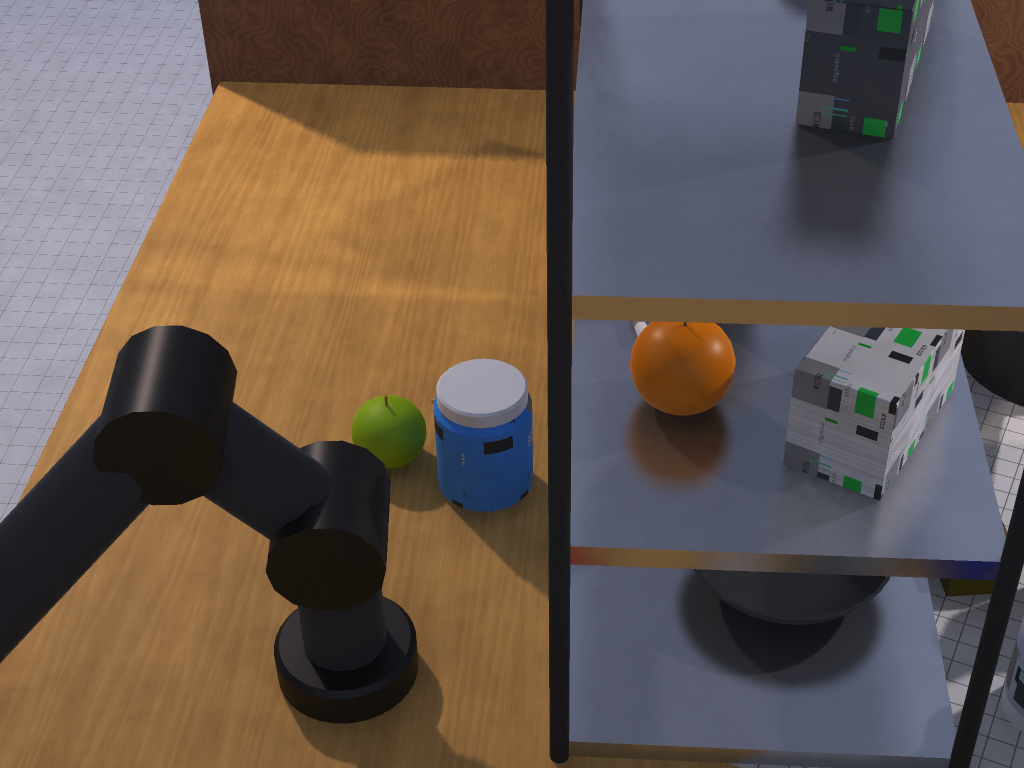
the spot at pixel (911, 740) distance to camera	3.5 ft.
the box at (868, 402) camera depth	3.1 ft.
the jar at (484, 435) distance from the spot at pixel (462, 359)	0.7 ft.
